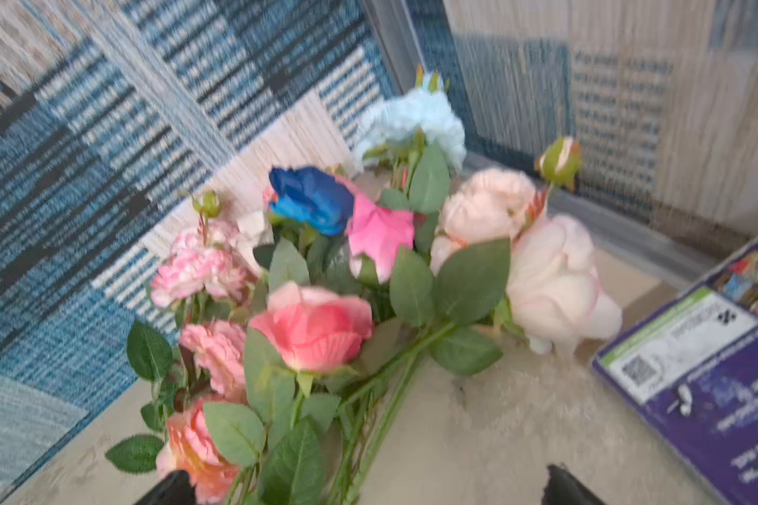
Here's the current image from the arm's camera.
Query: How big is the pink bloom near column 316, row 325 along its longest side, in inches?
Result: Around 2.9 inches, longest side.
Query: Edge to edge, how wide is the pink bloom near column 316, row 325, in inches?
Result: roughly 2.0 inches
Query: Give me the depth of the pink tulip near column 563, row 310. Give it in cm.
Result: 20.0 centimetres, roughly.
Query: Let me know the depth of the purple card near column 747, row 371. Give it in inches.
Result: 6.7 inches.
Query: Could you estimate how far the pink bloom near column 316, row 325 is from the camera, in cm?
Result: I'd say 21.7 centimetres.
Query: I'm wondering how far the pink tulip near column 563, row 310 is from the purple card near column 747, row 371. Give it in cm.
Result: 8.2 centimetres
